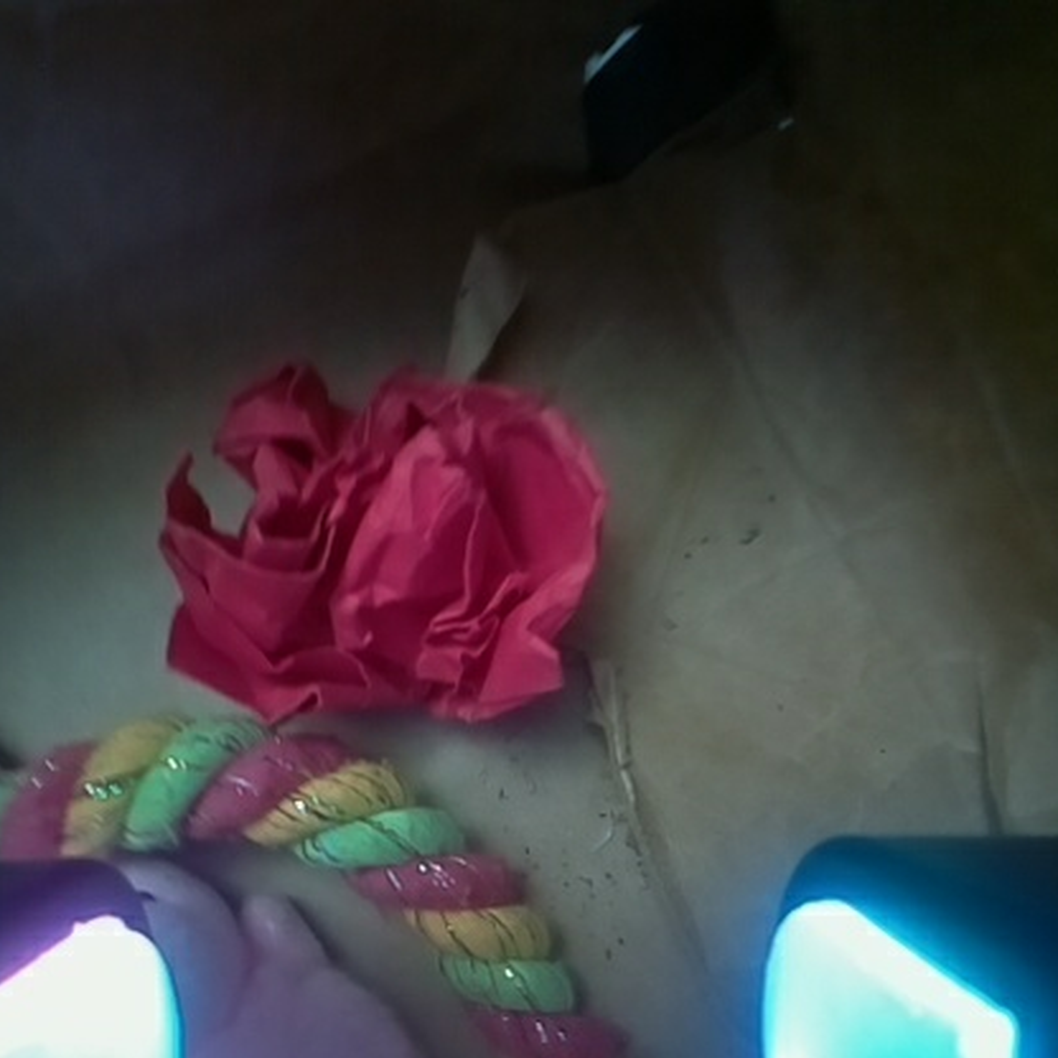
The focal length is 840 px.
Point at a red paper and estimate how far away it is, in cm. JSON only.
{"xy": [410, 558], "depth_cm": 10.3}
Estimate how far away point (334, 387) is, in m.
0.147
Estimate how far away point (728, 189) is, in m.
0.139
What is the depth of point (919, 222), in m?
0.116
